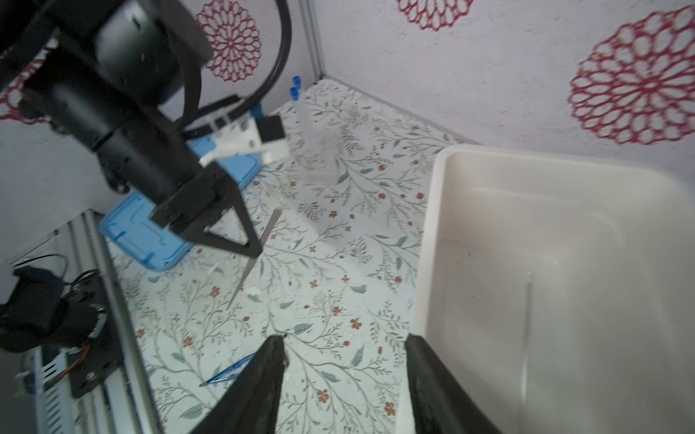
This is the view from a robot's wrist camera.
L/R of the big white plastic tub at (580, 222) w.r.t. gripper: Right.
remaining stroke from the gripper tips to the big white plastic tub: 0.21 m.
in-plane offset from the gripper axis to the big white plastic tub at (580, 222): Right: 0.31 m; down: 0.07 m.
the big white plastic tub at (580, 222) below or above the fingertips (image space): Above.
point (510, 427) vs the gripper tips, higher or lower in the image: Lower.
